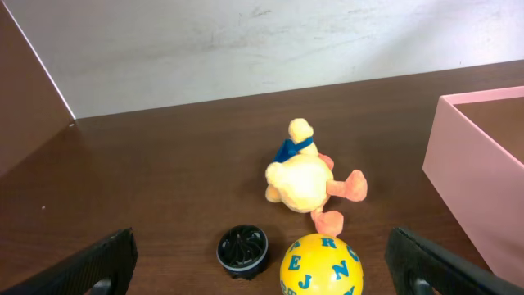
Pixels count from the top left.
| fingertip-to-yellow lettered ball distance (metres) | 0.134 |
| the yellow plush duck L/R of the jaws | right |
| jaw tips to the yellow plush duck forward along the tool axis (metres) | 0.168 |
